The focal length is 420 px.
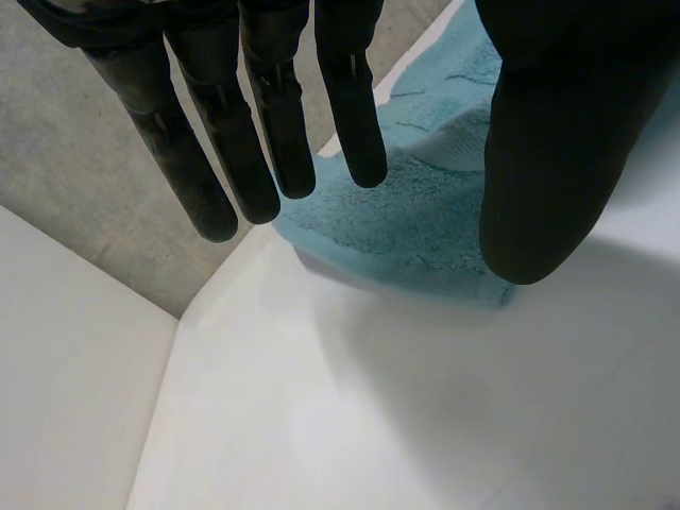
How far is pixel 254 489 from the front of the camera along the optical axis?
0.20 meters

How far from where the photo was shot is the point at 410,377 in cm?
15.9

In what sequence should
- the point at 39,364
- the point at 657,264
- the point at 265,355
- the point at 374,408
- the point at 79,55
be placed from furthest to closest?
the point at 79,55
the point at 39,364
the point at 265,355
the point at 374,408
the point at 657,264

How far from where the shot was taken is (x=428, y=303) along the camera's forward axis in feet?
0.59

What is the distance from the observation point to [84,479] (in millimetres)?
302

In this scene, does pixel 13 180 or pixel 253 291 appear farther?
pixel 13 180

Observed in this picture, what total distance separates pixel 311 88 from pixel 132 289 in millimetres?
385

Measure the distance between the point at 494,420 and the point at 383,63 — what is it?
0.57 m

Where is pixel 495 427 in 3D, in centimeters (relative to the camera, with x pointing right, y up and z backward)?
(4.4, -4.8, -11.8)

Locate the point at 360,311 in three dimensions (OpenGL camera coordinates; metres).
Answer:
(0.010, -0.028, -0.222)

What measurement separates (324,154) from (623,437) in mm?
511

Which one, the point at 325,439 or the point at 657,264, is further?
the point at 325,439

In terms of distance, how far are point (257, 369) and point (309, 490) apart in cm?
12.6

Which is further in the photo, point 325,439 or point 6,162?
point 6,162

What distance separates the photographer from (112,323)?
1.589 ft

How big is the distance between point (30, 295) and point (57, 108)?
0.24 m

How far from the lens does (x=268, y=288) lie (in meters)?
0.38

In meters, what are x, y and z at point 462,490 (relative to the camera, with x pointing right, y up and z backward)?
(0.033, -0.063, -0.113)

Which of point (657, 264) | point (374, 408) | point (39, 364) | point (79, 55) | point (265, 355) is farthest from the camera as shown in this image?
point (79, 55)

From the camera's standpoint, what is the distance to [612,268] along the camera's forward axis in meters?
0.12

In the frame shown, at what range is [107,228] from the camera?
22.45 inches

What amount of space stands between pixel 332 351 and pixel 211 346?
21.3 centimetres

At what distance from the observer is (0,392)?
0.31 meters
